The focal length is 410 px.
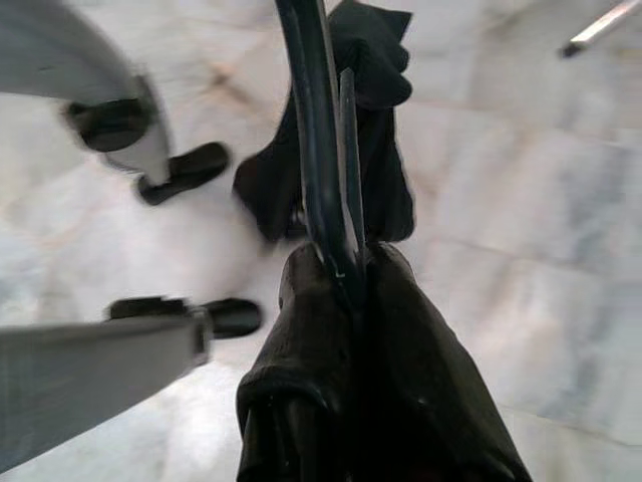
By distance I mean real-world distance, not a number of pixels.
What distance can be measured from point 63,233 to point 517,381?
889 mm

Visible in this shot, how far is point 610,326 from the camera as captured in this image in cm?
77.2

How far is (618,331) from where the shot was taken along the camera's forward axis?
0.771m

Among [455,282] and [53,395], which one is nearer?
[53,395]

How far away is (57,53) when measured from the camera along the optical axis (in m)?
0.302

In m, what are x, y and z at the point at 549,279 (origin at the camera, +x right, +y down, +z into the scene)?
(0.441, 0.082, 0.779)

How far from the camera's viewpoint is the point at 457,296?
75.6cm

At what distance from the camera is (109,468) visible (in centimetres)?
68.5

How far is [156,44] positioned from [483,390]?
95.3 centimetres

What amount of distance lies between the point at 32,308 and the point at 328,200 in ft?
2.849

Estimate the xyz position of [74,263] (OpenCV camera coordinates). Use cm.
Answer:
(-46.0, 4.9, 74.8)

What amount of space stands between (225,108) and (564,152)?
694mm

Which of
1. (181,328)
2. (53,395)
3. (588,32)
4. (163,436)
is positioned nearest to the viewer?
(53,395)

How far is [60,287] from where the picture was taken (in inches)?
29.23

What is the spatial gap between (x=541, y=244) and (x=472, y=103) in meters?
0.315

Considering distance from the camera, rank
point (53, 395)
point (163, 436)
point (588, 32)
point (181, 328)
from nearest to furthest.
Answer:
point (53, 395) < point (181, 328) < point (163, 436) < point (588, 32)

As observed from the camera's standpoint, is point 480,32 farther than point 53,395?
Yes

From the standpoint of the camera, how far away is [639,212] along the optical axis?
2.662ft

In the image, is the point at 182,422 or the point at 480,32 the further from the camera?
the point at 480,32

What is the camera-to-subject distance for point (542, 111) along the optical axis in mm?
830

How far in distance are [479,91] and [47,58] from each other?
773mm

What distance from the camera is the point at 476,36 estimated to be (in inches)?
33.38

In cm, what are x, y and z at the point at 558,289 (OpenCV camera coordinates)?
(45.7, 10.1, 77.8)
